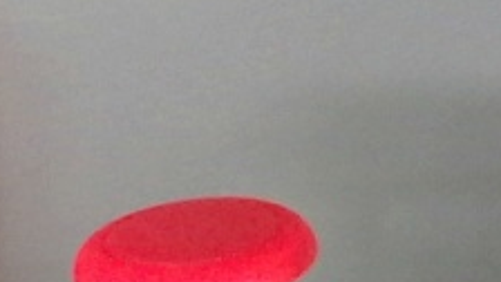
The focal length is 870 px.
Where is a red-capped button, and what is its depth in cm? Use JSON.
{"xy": [195, 260], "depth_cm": 12.9}
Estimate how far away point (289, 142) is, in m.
0.327
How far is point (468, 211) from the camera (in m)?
0.333
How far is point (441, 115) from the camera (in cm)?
32.1
